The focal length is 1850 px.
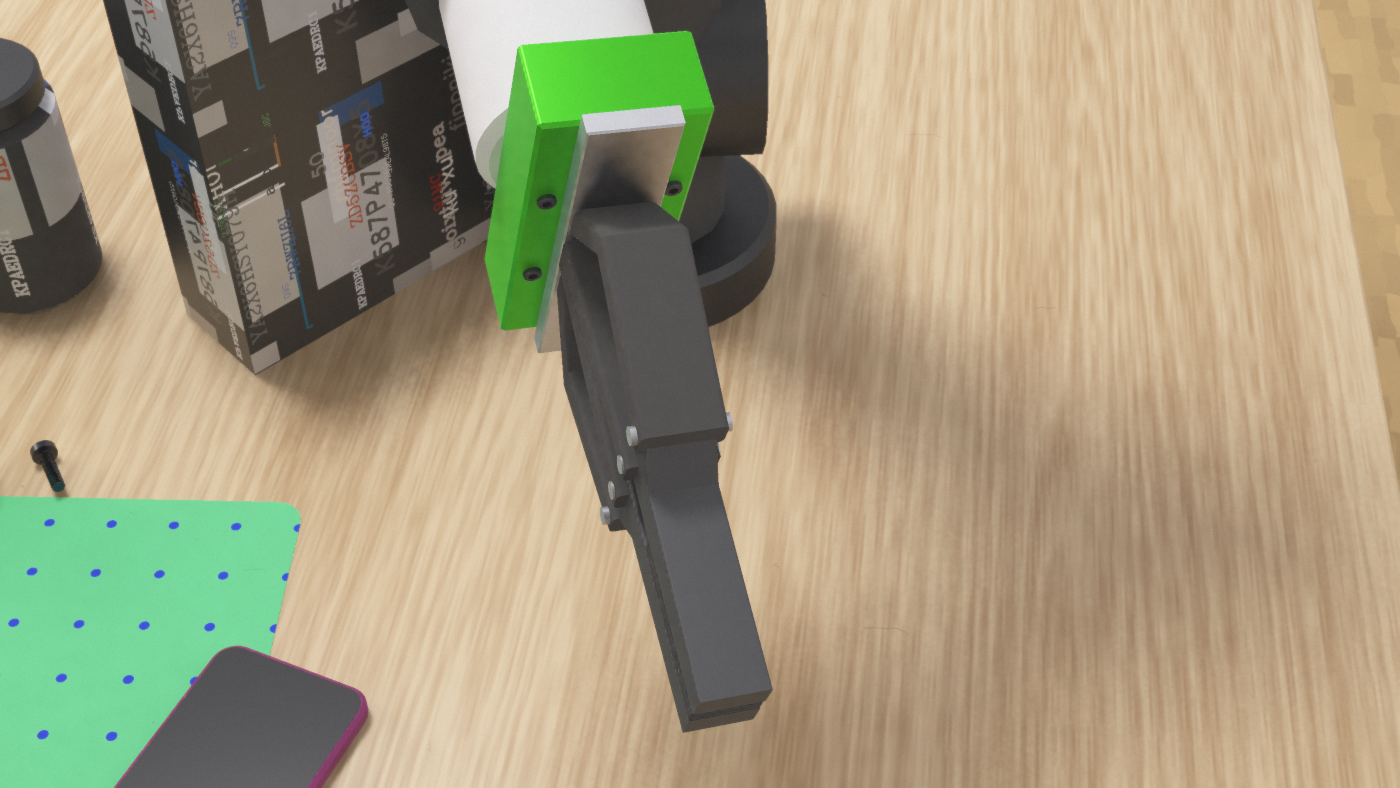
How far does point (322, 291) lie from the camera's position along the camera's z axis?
867 millimetres

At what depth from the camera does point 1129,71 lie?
103.6 cm

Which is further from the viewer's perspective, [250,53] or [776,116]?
[776,116]

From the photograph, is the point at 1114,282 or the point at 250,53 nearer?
the point at 250,53

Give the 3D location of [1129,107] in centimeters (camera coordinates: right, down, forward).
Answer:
(23.5, -15.7, 101.2)

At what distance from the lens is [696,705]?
0.412m

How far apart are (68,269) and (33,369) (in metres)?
0.052

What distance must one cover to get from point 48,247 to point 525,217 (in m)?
0.485

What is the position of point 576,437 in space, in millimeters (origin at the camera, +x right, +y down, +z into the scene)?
(-56, 20, 839)

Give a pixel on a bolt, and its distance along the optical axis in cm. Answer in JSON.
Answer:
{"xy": [47, 460], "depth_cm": 81.6}

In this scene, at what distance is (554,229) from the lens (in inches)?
18.51

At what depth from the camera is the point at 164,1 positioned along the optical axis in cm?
72.0

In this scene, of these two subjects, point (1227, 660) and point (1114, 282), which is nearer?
point (1227, 660)

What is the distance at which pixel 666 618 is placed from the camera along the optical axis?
1.403 ft

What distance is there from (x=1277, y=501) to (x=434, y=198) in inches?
16.25

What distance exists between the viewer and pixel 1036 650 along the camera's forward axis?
755mm

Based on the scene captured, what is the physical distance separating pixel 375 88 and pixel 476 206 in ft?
0.347

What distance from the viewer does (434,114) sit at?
0.858 meters
